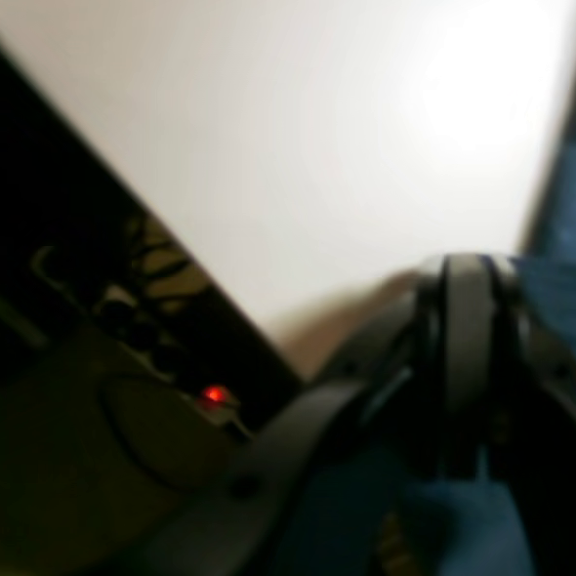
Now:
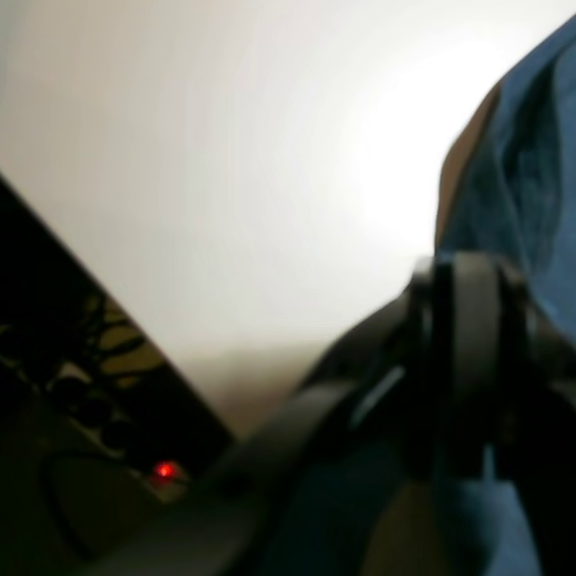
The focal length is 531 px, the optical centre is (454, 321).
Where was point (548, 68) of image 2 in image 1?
out of view
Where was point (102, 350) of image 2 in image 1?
[145, 274]
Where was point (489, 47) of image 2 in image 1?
out of view
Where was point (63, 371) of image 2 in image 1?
[109, 294]
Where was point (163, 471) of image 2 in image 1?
[212, 394]
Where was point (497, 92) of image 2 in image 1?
out of view
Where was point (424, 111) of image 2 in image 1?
out of view
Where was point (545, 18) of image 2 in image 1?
out of view
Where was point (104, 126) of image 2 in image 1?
out of view
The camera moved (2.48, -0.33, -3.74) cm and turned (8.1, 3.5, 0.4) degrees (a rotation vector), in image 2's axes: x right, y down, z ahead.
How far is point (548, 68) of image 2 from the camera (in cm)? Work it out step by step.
Same point in image 1: out of view, so can't triangulate
Depth ≈ 20.9 cm
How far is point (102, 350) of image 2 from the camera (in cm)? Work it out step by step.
Same point in image 1: (145, 274)
Lens distortion: small
With the camera's turn undone = (145, 274) rotated by (-8.1, -3.5, -0.4) degrees = (101, 351)
Parallax in x = 101 − 102 = -1 px, too small to triangulate
Depth ≈ 71.3 cm
